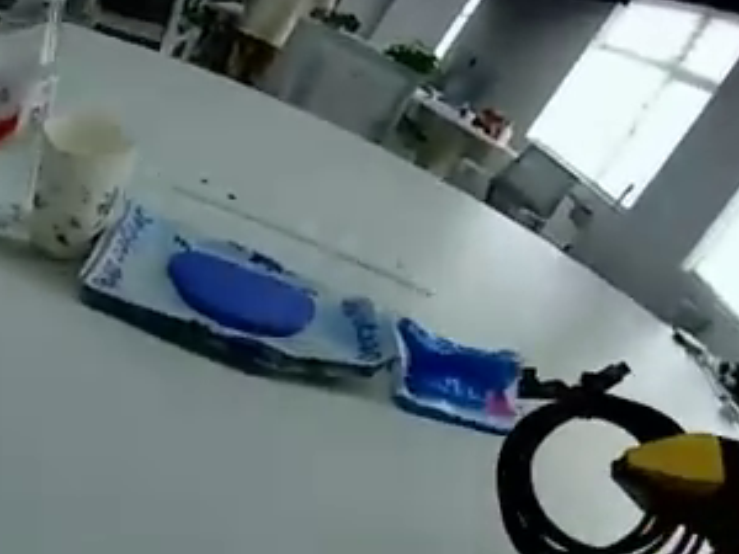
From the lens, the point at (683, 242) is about 2.56 m away.
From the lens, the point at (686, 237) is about 2.55 m away.
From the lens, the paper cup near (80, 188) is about 0.27 m away.
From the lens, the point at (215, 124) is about 0.68 m away.
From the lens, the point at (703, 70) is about 2.88 m away.
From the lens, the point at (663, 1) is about 3.40 m away.
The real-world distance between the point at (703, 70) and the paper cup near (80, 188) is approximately 3.88 m.
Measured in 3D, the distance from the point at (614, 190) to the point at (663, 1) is 1.92 m.
